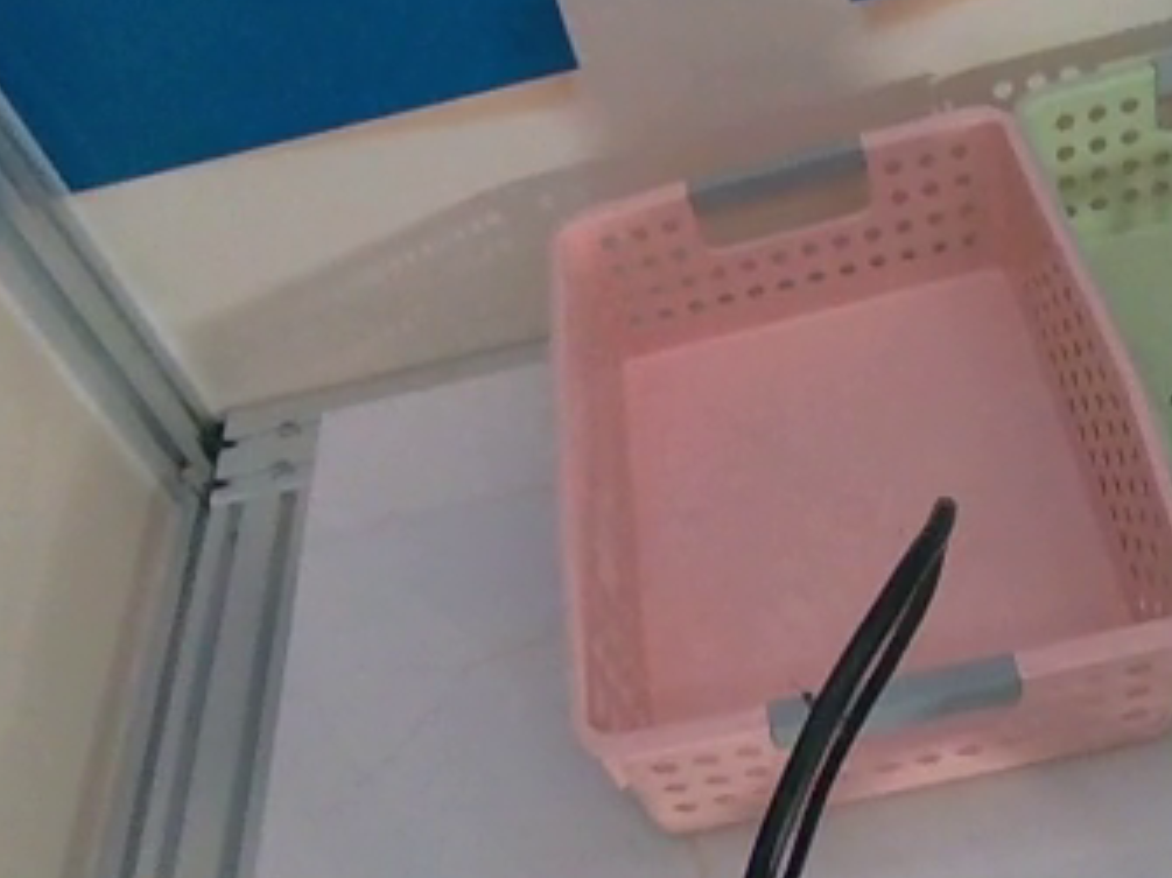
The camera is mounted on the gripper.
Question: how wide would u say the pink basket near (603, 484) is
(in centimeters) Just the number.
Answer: 21.4

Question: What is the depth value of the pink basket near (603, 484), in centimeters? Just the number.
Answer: 57.0

